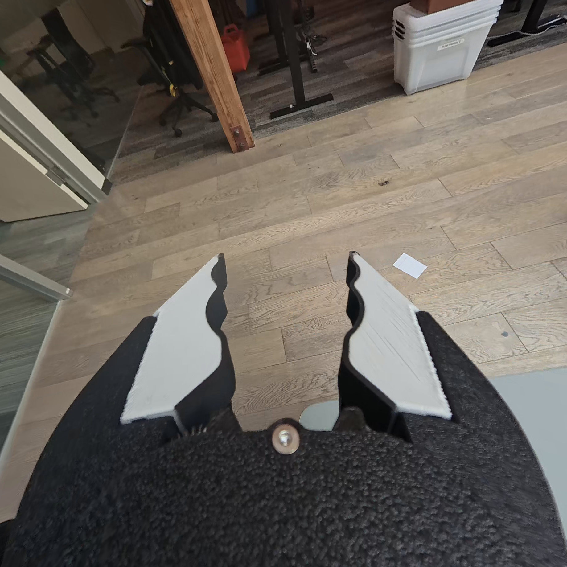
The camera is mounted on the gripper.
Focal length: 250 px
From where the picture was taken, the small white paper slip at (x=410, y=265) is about 118.4 centimetres away.
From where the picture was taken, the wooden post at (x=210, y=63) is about 152.1 centimetres away.
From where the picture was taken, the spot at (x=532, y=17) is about 184.0 centimetres away.
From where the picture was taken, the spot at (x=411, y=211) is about 133.8 centimetres away.
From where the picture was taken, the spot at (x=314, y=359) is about 107.4 centimetres away.
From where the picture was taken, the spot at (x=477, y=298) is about 103.8 centimetres away.
